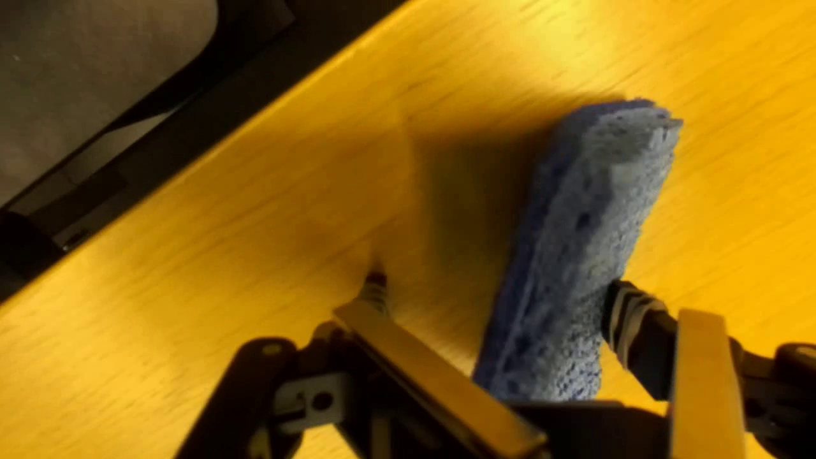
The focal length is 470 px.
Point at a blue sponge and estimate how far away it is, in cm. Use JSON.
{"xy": [602, 169], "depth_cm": 13.6}
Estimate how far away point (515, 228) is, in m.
0.165
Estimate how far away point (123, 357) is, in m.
0.161
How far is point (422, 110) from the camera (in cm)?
14.8
